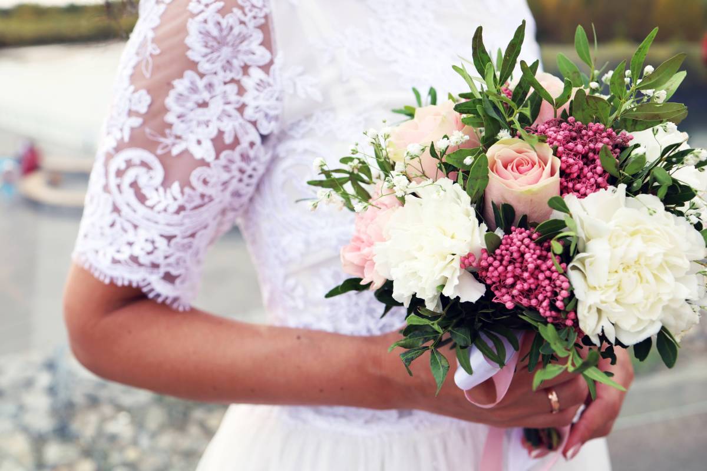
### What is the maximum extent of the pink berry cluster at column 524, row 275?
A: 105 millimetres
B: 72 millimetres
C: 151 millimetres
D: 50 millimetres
B

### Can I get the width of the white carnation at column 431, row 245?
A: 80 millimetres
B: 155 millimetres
A

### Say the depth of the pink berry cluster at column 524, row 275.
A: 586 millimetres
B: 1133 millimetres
A

